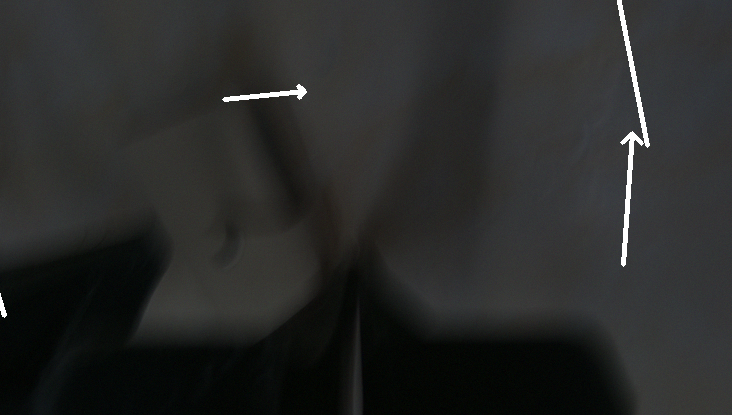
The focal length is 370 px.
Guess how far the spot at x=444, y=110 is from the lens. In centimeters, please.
11.9 cm from the camera.
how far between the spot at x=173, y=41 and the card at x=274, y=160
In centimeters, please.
They're about 5.8 cm apart.
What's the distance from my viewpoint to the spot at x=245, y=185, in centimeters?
Maybe 13.7 cm.
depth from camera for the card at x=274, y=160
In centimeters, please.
Maybe 14.2 cm.
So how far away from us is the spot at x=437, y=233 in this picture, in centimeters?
That's 14.1 cm.
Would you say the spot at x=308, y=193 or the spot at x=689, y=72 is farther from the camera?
the spot at x=308, y=193
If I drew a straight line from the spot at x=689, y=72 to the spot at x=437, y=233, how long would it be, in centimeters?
8.5 cm
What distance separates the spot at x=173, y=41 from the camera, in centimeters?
Maybe 13.8 cm.
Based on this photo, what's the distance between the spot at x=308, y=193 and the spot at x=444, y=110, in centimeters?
Somewhere around 6.3 cm.
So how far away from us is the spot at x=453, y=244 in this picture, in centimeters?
I'd say 14.1 cm.
